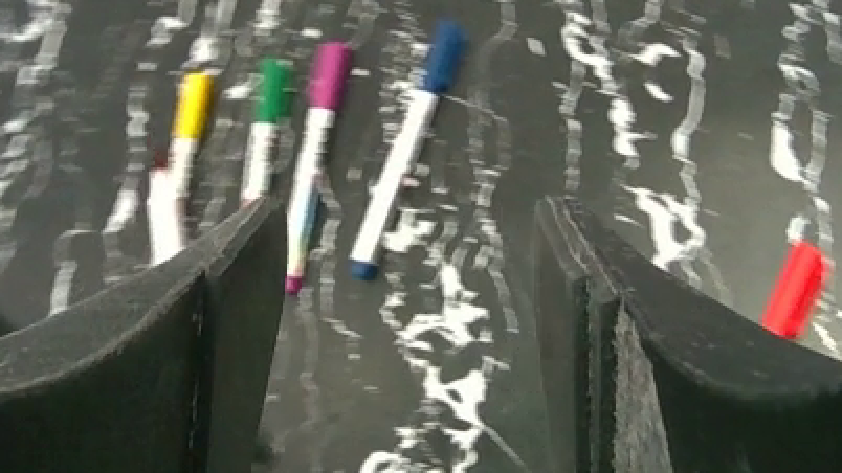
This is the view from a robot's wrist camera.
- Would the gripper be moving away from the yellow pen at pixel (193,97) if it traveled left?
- No
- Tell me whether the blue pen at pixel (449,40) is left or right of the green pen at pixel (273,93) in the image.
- Right
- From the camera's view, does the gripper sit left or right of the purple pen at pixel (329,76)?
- Right
